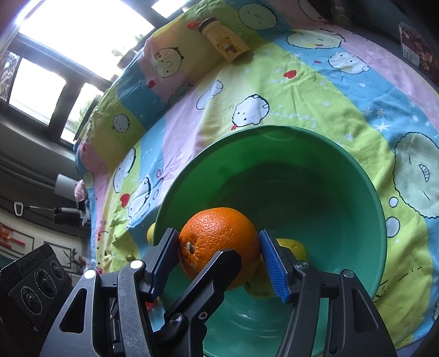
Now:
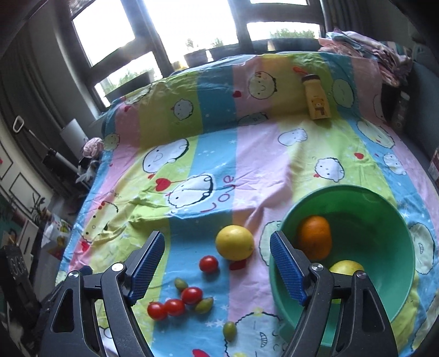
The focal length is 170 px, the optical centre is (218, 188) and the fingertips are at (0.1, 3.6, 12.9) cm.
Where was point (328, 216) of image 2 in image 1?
[245, 176]
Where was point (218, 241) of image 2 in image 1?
[148, 241]
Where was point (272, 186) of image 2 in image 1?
[184, 166]
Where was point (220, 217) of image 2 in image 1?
[152, 216]
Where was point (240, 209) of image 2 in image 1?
[161, 202]
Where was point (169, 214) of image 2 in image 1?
[127, 227]
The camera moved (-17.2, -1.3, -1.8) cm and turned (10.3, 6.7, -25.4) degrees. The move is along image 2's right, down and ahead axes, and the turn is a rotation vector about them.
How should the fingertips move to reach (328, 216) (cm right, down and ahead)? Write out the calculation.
In image 1: (245, 176)
Lens distortion: too large to triangulate
Depth by eye ≈ 21.7 cm
Right of the camera ≈ 16.9 cm
Down from the camera ≈ 4.3 cm
From the fingertips = (right, down, depth) - fingertips = (16.9, 4.3, 21.7) - (0.1, 3.6, 12.9) = (16.8, 0.7, 8.8) cm
Would closing now pinch that exact spot? no
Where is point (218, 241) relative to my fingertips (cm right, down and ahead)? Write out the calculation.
In image 1: (148, 241)
Lens distortion: too large to triangulate
Depth by eye ≈ 23.2 cm
Right of the camera ≈ 0.1 cm
Down from the camera ≈ 7.5 cm
From the fingertips = (right, down, depth) - fingertips = (0.1, 7.5, 23.2) - (0.1, 3.6, 12.9) = (0.0, 3.9, 10.3) cm
Would closing now pinch that exact spot? no
